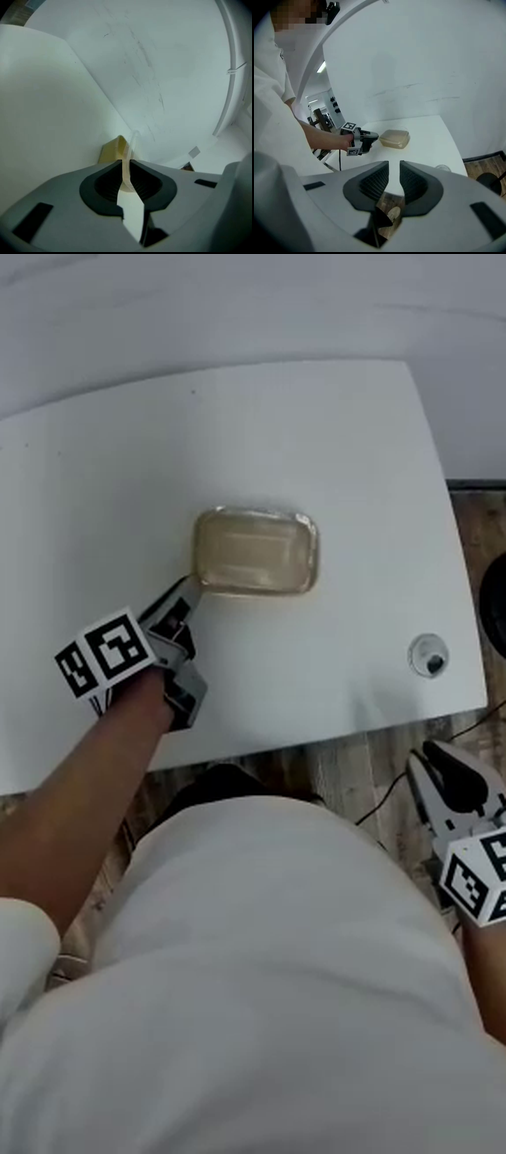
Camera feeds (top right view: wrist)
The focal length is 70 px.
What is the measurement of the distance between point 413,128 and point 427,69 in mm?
458

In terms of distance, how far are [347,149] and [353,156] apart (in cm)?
17.3

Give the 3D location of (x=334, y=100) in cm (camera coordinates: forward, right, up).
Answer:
(335.2, -224.6, 120.6)

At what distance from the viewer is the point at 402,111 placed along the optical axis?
2.159 feet

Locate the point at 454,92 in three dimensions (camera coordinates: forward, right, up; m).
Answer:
(0.369, 0.562, 0.266)

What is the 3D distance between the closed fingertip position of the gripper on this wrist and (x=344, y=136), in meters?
0.288

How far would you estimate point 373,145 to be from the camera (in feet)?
1.592

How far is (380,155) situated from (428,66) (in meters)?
0.689

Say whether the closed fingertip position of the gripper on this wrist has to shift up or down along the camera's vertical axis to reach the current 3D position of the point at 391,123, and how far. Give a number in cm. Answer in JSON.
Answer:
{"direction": "up", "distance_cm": 7.2}

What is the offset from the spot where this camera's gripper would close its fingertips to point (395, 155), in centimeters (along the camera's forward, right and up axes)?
(25.0, 6.4, -9.8)

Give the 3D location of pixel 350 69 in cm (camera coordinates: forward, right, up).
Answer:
(66.3, -33.2, 58.2)

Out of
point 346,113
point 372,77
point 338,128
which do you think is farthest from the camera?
point 338,128

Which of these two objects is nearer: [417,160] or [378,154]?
[417,160]

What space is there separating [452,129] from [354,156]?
33.56 inches

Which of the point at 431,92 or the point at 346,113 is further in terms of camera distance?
the point at 346,113

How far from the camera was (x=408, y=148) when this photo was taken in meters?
0.362

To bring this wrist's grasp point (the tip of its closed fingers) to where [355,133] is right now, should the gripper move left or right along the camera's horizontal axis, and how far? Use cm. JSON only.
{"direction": "left", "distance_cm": 12.6}

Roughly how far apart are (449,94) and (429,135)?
0.391m

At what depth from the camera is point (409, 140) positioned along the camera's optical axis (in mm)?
407

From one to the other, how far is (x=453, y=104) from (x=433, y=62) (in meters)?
0.373

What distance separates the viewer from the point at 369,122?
2.947ft

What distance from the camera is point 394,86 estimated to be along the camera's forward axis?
0.574 metres

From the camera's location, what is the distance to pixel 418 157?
0.961 feet

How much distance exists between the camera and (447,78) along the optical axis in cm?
35.0

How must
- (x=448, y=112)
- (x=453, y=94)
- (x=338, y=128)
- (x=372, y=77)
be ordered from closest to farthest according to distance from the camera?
(x=453, y=94) → (x=448, y=112) → (x=372, y=77) → (x=338, y=128)

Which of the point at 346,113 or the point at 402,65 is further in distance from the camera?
the point at 346,113

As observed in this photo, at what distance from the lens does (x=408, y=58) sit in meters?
0.413
